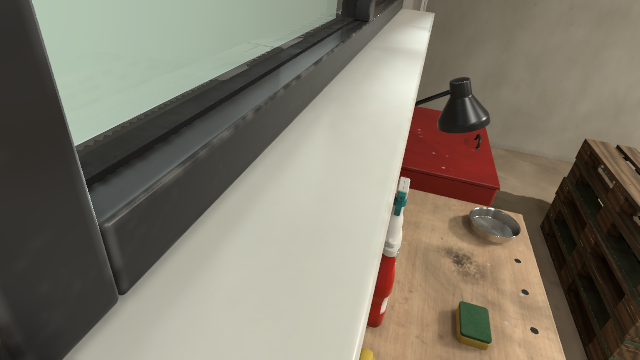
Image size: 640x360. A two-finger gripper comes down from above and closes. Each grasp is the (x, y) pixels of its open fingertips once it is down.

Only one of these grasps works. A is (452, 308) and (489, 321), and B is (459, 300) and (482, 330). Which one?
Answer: A

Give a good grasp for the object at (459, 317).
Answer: [[452, 326], [492, 347]]

